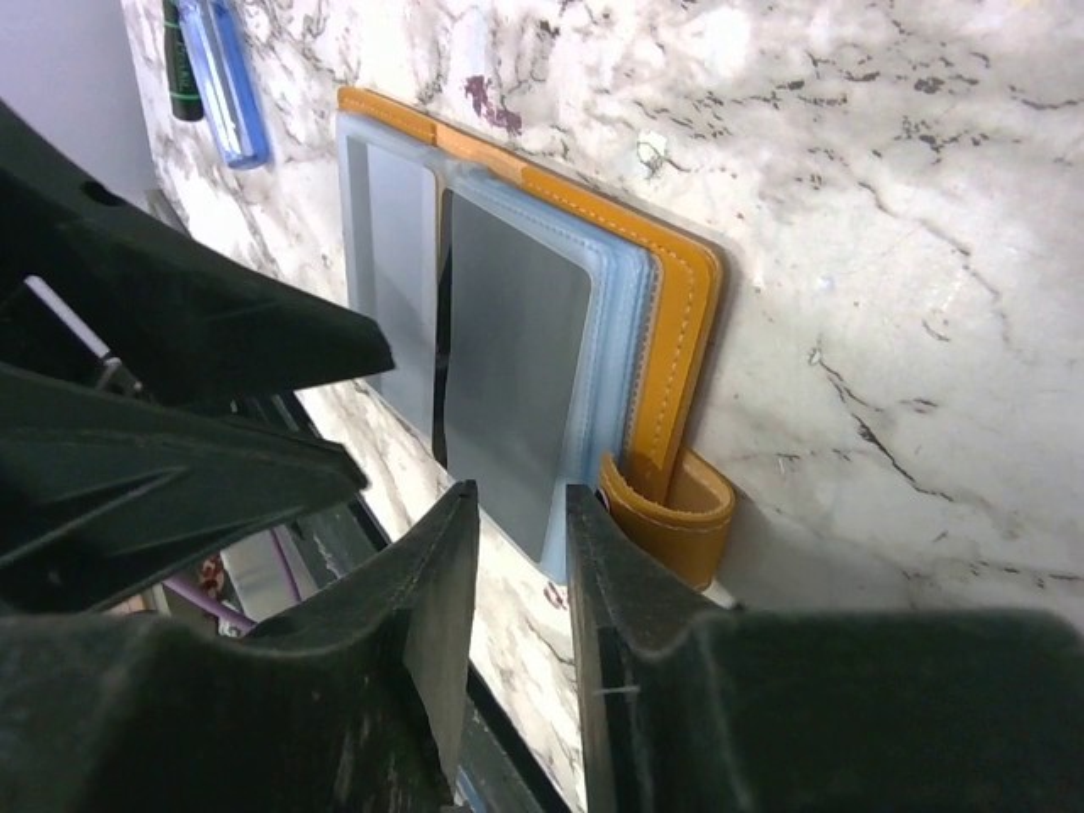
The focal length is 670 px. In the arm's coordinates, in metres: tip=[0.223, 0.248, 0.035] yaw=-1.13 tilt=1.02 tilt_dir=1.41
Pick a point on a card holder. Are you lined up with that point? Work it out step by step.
Card holder: at (671, 500)
Spot straight below the gripper: (567, 481)
Gap right in the picture ≈ 0.025 m
Gap up in the picture ≈ 0.002 m
Picture right, in the arm's axes = (cos(yaw), sin(yaw)) = (cos(-1.13), sin(-1.13)) = (0.427, -0.904)
Picture up, in the arm's axes = (-sin(yaw), cos(yaw)) = (0.904, 0.427)
Move = gap right · picture right + gap up · picture up = 0.025 · (0.427, -0.904) + 0.002 · (0.904, 0.427) = (0.012, -0.022) m
Target = tip + move = (0.223, 0.248) + (0.012, -0.022) = (0.235, 0.226) m
Length of the move = √(0.012² + (-0.022)²) = 0.025 m
Lined up (within 0.02 m)? 0.025 ≥ 0.02, so no
